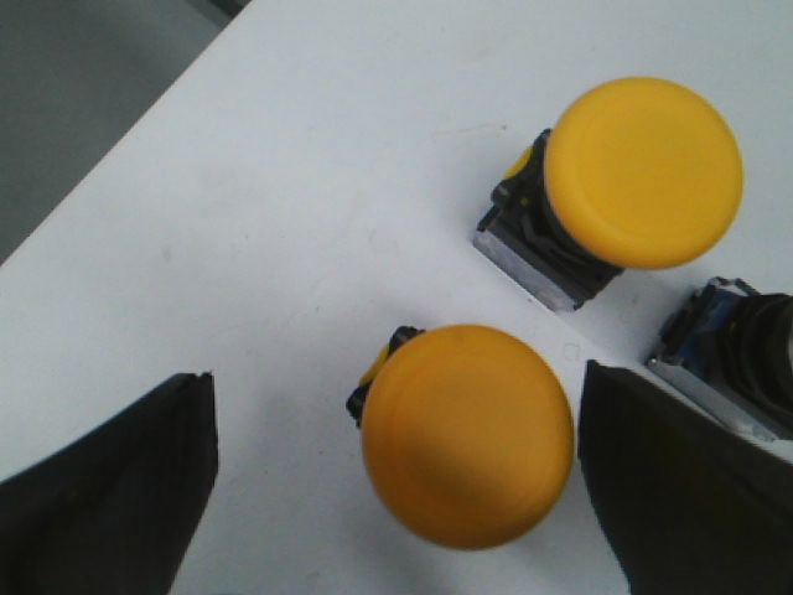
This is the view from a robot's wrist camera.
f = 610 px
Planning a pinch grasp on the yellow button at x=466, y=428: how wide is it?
38 mm

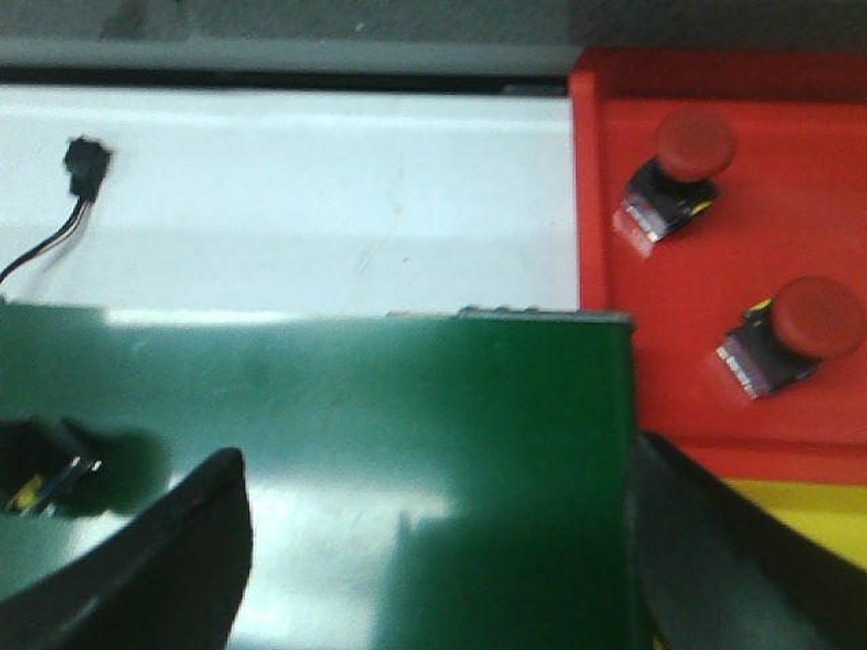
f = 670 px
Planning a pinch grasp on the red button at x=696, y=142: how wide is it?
36 mm

